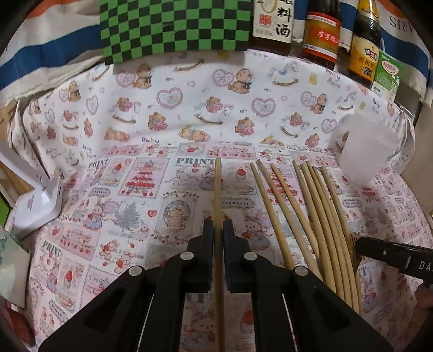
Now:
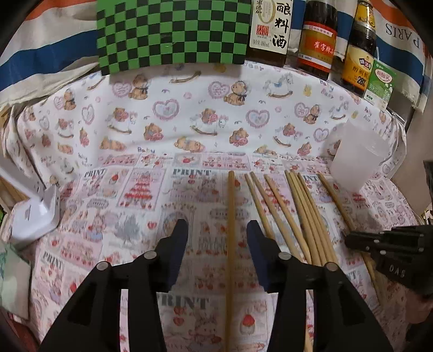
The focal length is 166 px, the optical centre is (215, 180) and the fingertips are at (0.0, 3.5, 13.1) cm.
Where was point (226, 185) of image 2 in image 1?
[231, 174]
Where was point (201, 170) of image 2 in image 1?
[205, 159]
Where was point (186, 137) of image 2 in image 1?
[191, 127]
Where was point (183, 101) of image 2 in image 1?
[186, 89]
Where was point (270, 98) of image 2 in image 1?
[275, 86]
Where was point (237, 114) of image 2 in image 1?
[242, 103]
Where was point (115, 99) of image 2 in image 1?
[119, 89]
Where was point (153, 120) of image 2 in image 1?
[157, 109]
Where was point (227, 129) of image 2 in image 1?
[232, 118]
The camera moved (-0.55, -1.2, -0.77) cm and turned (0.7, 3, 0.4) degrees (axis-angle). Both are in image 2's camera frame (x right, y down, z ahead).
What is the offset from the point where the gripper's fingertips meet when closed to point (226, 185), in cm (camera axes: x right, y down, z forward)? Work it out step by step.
In image 1: (231, 174)
Lens distortion: small
Corrected for the turn = (231, 174) rotated by (-0.7, -3, -0.4) degrees = (222, 176)
Shift in y = 176 - 185 = -9 px, too small to triangulate
Estimated depth ≈ 21.8 cm
Right of the camera = (x - centre x) * depth / focal length = (226 - 215) * 21.8 / 166 = 1.4 cm
Down from the camera = (y - centre y) * depth / focal length = (185 - 180) * 21.8 / 166 = 0.7 cm
From the fingertips = (right, down, depth) - fingertips = (1.4, 0.7, 21.8) - (0.0, 3.5, 13.1) = (1.4, -2.8, 8.7) cm
Is that point where the fingertips would close? no
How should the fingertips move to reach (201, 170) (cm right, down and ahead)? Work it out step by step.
In image 1: (205, 159)
Lens distortion: small
Corrected for the turn = (205, 159) rotated by (-0.7, -3, -0.4) degrees = (196, 161)
Shift in y = 161 - 170 = -9 px, too small to triangulate
Estimated depth ≈ 23.7 cm
Right of the camera = (x - centre x) * depth / focal length = (201 - 215) * 23.7 / 166 = -2.0 cm
Down from the camera = (y - centre y) * depth / focal length = (170 - 180) * 23.7 / 166 = -1.4 cm
From the fingertips = (right, down, depth) - fingertips = (-2.0, -1.4, 23.7) - (0.0, 3.5, 13.1) = (-2.0, -4.9, 10.6) cm
Is that point where the fingertips would close? no
